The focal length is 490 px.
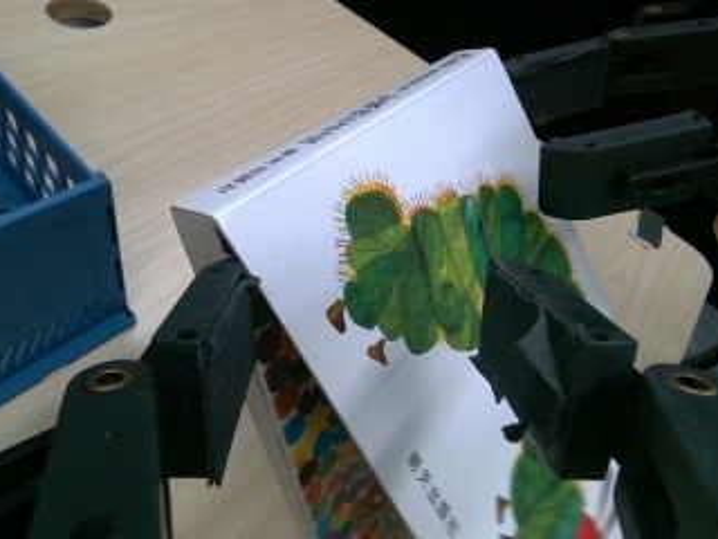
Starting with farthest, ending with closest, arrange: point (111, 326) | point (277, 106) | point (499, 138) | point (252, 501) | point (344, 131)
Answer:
point (277, 106) > point (111, 326) > point (252, 501) > point (499, 138) > point (344, 131)

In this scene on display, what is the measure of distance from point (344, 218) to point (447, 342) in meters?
0.040

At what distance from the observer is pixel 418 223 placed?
115mm

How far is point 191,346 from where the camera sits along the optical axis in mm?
64

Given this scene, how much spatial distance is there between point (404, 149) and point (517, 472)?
0.087 meters

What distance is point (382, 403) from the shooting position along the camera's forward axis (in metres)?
0.098

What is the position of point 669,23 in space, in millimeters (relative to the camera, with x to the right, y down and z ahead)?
(110, -87, 179)

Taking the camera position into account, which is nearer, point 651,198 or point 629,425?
point 629,425

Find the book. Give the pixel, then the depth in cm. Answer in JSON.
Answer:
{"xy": [413, 169], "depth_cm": 12.0}

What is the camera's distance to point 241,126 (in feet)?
1.163

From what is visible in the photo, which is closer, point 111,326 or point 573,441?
point 573,441

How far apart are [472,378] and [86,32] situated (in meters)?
0.407

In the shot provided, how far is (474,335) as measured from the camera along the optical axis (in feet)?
0.405

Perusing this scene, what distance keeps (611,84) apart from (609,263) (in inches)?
9.07

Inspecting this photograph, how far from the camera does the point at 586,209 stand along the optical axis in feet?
0.461

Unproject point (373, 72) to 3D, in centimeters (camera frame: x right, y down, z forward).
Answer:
(1.3, -18.2, 45.1)

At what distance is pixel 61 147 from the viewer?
0.181 metres

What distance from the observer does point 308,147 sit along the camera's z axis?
102mm
